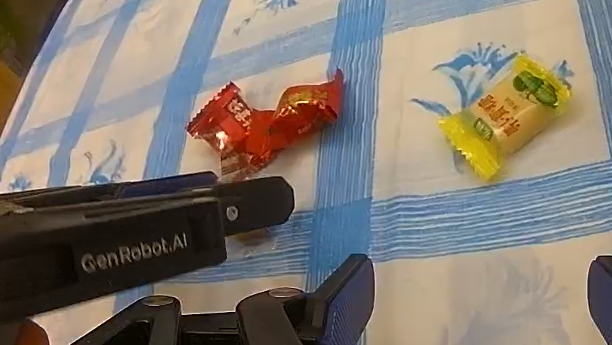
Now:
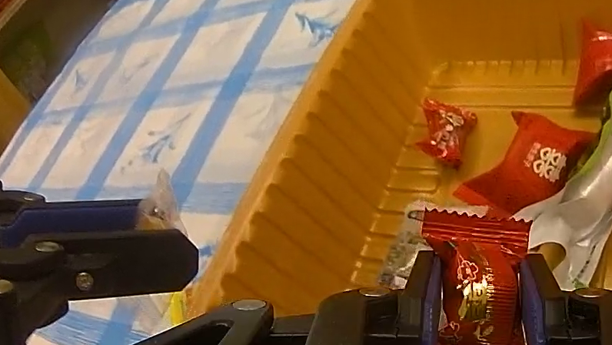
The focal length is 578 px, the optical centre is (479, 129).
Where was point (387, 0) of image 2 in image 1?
out of view
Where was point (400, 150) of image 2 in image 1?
out of view
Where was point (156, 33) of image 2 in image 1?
out of view
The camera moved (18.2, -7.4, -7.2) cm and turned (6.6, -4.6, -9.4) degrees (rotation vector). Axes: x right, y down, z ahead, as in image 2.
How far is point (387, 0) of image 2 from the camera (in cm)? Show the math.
In image 1: out of view, so can't triangulate
Depth by eye: about 33.9 cm
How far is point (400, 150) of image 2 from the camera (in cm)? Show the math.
In image 1: out of view, so can't triangulate
Depth by eye: about 32.7 cm
